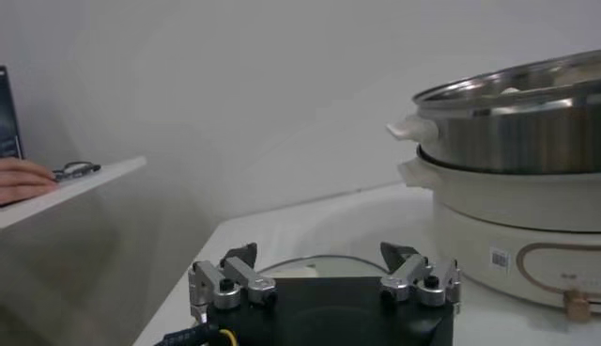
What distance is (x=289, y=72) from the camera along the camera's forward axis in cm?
68.2

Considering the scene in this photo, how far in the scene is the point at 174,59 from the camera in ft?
2.261

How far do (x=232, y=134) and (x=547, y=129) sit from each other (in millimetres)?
606

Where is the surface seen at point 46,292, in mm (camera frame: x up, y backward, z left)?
(-333, -894, 741)

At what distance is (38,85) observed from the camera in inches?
28.54

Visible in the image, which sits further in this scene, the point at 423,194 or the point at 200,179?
the point at 200,179

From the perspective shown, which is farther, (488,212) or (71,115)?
(71,115)

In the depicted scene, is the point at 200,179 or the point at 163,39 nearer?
the point at 163,39

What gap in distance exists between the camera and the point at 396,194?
0.674 metres

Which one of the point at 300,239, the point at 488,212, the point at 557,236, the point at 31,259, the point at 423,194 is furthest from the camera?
the point at 31,259

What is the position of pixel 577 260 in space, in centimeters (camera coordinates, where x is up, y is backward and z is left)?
(-7.1, -26.6, -24.0)

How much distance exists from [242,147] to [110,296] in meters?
0.601

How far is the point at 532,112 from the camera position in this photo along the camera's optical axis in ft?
0.816

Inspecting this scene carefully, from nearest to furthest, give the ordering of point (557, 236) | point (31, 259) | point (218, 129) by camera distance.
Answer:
point (557, 236) < point (218, 129) < point (31, 259)

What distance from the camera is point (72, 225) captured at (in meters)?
0.826

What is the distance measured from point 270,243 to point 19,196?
0.383 meters

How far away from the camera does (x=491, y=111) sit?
0.268 metres

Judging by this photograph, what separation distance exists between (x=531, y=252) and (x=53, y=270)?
1.106 metres

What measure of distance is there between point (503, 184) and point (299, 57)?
0.509 m

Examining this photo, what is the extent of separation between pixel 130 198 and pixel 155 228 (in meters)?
0.098

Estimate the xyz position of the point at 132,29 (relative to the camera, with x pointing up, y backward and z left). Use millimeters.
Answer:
(326, -676, 369)

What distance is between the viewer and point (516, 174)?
27.1 centimetres

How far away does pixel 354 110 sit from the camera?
697 millimetres
